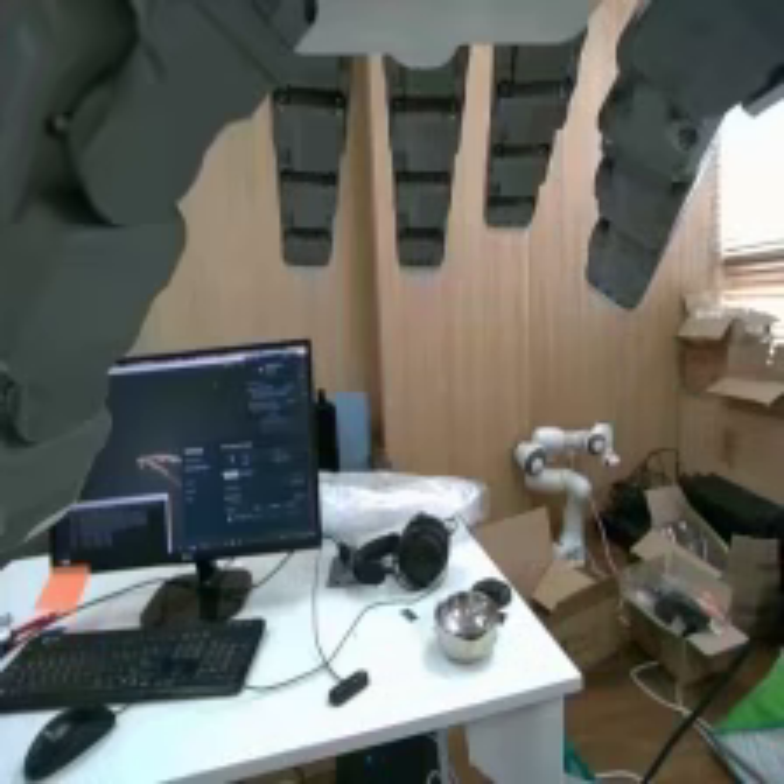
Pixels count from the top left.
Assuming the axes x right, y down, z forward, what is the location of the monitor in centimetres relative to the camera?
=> (-38.3, 10.2, 97.1)
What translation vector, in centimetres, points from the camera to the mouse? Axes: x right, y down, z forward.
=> (-45.4, 36.1, 67.1)
